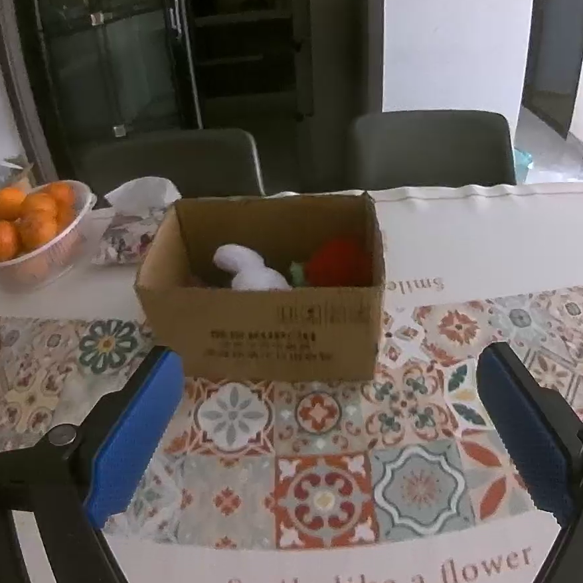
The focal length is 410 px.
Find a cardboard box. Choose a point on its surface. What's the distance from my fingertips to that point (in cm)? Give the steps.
Where the fingertips would meet: pixel (331, 348), depth ≈ 12.9 cm
Cardboard box: pixel (301, 334), depth ≈ 37.9 cm
Ahead = object depth − fingertip depth = 37.9 − 12.9 = 25.0 cm
Right of the fingertips ≈ -2.6 cm
Down from the fingertips ≈ 5.7 cm
Total distance = √(ahead² + right² + down²) = √(25.0² + (-2.6)² + 5.7²) = 25.8 cm
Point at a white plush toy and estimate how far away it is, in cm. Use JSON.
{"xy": [249, 271], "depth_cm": 43.2}
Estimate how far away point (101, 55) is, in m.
1.38
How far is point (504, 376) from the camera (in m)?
0.10
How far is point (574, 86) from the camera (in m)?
2.87
